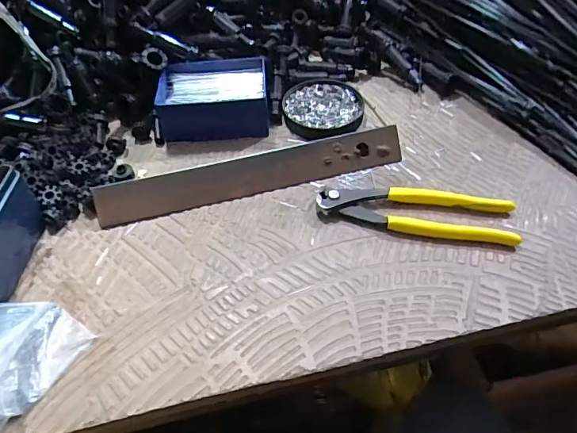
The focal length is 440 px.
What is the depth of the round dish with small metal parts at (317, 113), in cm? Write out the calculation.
Edges: (281, 109), (364, 109)
Real size across the line of sight ≈ 9.0 cm
Size in the image = 364 - 281 = 83 px
Distance from the camera = focal length · real size / size in the image = 440 · 9.0 / 83 = 47.7 cm
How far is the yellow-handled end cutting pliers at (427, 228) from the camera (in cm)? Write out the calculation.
Edges: (318, 210), (520, 236)
Real size across the line of sight ≈ 17.5 cm
Size in the image = √((520 - 318)² + (236 - 210)²) = 204 px
Distance from the camera = focal length · real size / size in the image = 440 · 17.5 / 204 = 37.7 cm
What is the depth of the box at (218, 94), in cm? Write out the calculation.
Edges: (154, 102), (268, 102)
Real size across the line of sight ≈ 12.3 cm
Size in the image = 268 - 154 = 114 px
Distance from the camera = focal length · real size / size in the image = 440 · 12.3 / 114 = 47.5 cm
